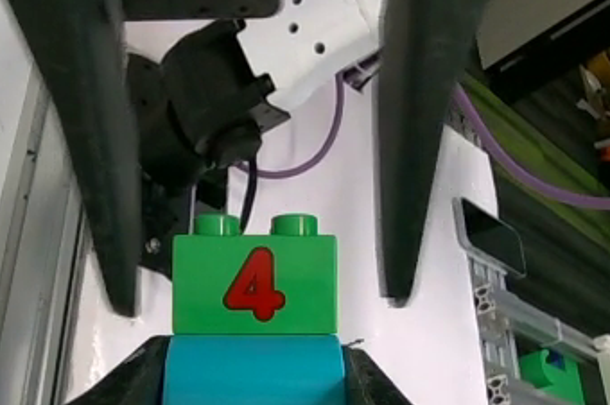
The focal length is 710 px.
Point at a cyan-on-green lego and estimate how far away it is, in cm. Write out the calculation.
Location: (239, 284)
Endpoints: (173, 275), (336, 275)
Size in pixels = 336 - 173 = 163 px
Actual size ≈ 3.2 cm
Distance = focal length · actual size / size in pixels = 710 · 3.2 / 163 = 13.9 cm
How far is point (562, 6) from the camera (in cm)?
324.6
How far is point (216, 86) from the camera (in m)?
0.48
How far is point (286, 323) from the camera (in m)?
0.14
